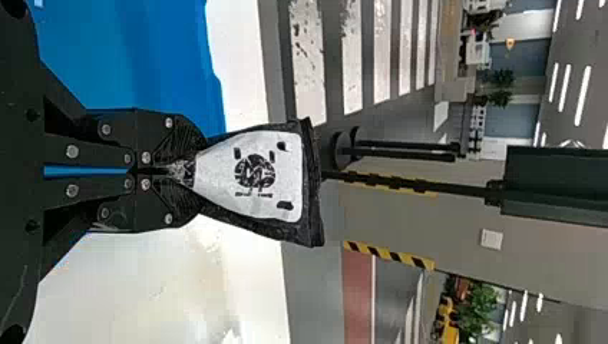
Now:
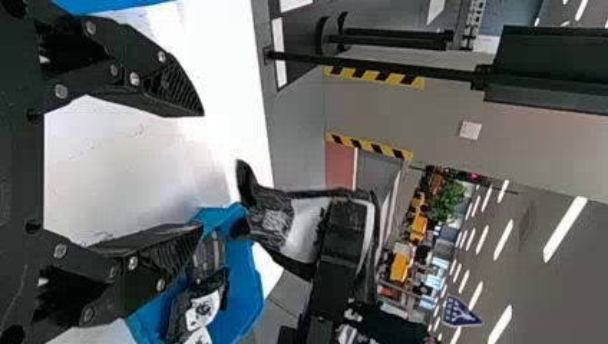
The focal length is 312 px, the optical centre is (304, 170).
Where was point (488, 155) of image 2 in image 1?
[515, 266]
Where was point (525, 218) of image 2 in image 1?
[574, 334]
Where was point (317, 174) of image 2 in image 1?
[334, 283]
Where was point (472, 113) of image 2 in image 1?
[490, 223]
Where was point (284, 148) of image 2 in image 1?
[299, 257]
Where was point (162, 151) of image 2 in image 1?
[178, 310]
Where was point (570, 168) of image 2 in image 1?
out of view
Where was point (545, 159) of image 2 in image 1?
[581, 272]
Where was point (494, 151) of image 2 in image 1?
[520, 261]
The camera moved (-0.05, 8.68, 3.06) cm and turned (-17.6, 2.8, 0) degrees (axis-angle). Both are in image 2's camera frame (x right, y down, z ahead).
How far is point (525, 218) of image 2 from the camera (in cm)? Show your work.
Same point in image 1: (574, 334)
Lens distortion: small
Corrected for the turn = (574, 334) rotated by (17.6, -2.8, 0) degrees = (524, 222)
Shift in y = 222 − 218 = 4 px, too small to triangulate
Depth ≈ 517.3 cm
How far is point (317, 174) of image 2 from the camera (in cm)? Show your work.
Same point in image 1: (334, 283)
Lens distortion: small
Corrected for the turn = (334, 283) rotated by (17.6, -2.8, 0) degrees = (317, 182)
Shift in y = 182 − 174 = 8 px, too small to triangulate
Depth ≈ 297.6 cm
